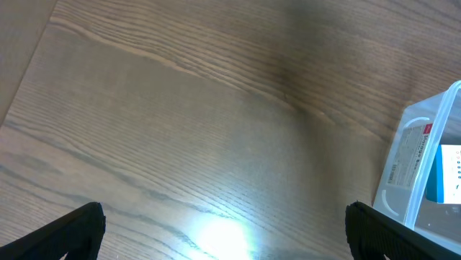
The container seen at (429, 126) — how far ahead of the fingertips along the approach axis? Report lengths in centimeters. I'd say 18.6 cm.
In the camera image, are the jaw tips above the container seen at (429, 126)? No.
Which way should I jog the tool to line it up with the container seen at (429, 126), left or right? Right, as far as I can tell.
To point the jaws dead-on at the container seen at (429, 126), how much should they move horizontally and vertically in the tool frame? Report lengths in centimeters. The gripper should go 24.2 cm right and 4.7 cm down.
